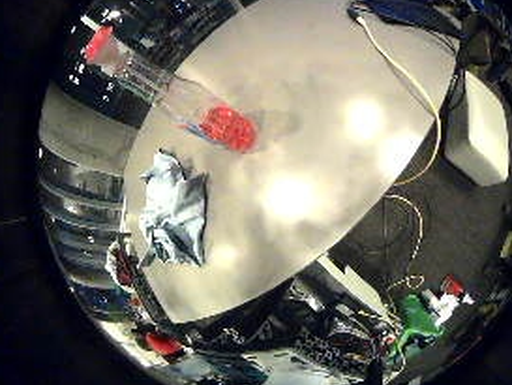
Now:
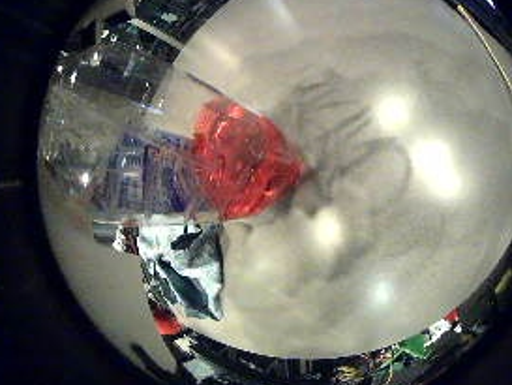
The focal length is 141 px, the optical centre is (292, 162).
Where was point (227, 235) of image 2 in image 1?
[211, 179]
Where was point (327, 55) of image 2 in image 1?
[259, 82]
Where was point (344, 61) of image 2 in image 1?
[265, 83]
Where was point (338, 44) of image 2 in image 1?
[265, 75]
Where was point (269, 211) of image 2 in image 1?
[232, 155]
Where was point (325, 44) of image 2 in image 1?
[259, 76]
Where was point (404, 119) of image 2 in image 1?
[287, 102]
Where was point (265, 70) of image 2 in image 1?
[231, 93]
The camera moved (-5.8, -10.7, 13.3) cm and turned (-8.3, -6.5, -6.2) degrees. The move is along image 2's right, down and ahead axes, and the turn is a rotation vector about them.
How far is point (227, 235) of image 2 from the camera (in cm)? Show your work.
Match in image 1: (211, 179)
Lens distortion: too large to triangulate
Depth ≈ 14.5 cm
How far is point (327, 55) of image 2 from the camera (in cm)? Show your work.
Match in image 1: (259, 82)
Lens distortion: too large to triangulate
Depth ≈ 12.7 cm
